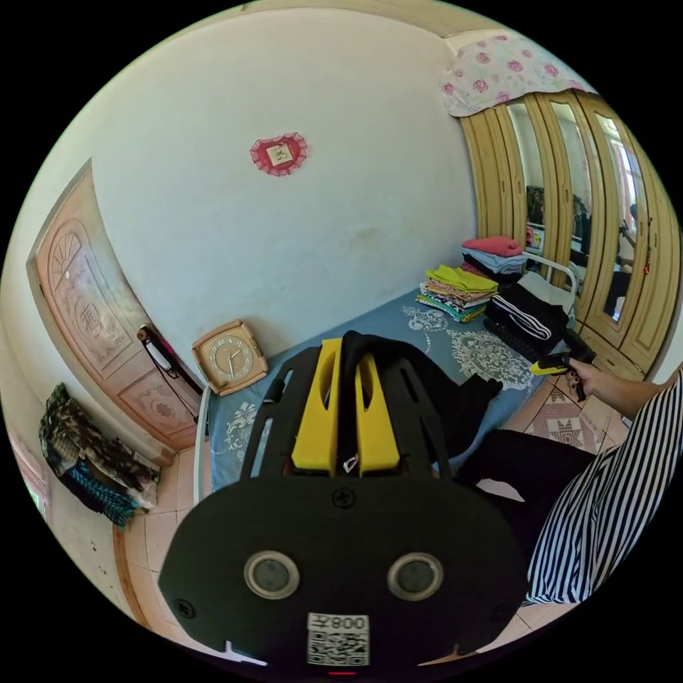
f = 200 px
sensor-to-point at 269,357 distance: 130 centimetres.
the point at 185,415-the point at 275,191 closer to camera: The point at 275,191.
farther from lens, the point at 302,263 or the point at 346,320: The point at 346,320.
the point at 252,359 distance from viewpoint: 115 centimetres.
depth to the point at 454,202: 125 centimetres.
